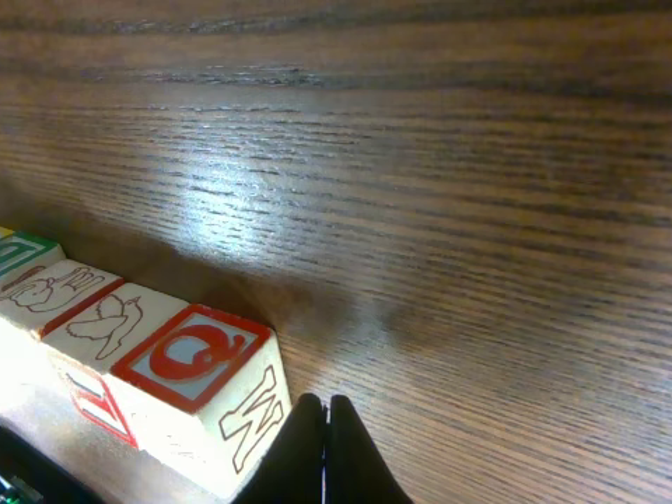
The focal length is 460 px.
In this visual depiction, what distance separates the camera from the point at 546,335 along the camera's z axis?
7.5 cm

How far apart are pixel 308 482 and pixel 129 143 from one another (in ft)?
0.28

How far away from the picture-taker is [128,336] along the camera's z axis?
114 millimetres

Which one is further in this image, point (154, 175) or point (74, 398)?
point (74, 398)

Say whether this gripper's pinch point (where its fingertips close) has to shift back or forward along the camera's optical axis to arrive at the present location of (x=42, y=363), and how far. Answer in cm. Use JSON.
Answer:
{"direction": "forward", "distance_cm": 3.1}

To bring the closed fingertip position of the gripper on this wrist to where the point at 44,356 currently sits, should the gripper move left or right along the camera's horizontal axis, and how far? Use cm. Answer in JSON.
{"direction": "left", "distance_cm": 7.7}

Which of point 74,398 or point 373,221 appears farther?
point 74,398

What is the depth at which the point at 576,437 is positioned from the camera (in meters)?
0.08

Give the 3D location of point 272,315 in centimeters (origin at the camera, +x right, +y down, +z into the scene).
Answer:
(-1.6, 1.6, 11.1)

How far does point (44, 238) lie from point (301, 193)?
0.388ft

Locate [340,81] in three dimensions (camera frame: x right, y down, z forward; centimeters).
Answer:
(0.1, -2.7, 7.1)

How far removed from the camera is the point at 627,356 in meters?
0.07

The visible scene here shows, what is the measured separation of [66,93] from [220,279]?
2.34 inches

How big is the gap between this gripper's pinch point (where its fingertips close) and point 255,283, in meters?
0.03

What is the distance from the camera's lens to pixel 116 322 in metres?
0.12

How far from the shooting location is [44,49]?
10.5 centimetres

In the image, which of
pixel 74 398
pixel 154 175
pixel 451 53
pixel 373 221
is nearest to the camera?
pixel 451 53

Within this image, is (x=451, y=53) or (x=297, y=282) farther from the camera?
(x=297, y=282)

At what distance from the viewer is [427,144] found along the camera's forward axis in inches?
2.72

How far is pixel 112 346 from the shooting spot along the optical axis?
0.365 feet

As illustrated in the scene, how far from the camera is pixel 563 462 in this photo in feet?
0.29

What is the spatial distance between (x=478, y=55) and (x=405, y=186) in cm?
2.3

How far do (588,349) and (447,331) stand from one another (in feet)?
0.08

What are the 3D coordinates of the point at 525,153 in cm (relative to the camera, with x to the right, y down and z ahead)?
(2.6, -1.4, 6.3)

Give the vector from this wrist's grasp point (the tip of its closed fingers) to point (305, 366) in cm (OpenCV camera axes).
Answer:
(-0.5, -0.6, 2.0)

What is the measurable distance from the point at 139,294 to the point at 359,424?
8.2 centimetres

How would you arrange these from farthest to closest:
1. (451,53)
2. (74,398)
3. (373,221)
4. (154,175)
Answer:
(74,398), (154,175), (373,221), (451,53)
